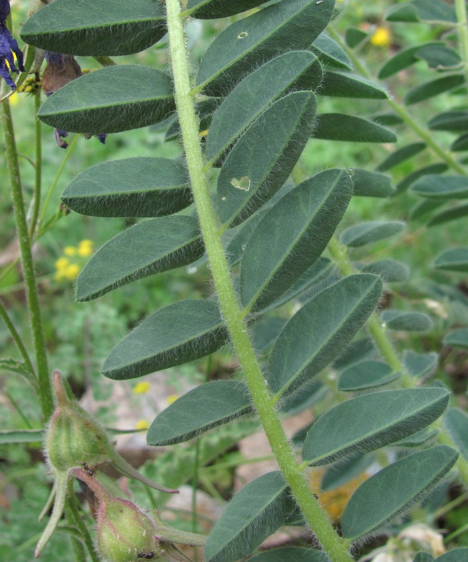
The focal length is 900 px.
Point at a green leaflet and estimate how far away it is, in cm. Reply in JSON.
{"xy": [371, 422], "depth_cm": 14.6}
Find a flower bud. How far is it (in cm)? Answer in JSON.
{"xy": [74, 435], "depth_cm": 16.7}
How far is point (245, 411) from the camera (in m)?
0.16
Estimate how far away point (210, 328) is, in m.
0.16
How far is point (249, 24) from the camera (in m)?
0.16
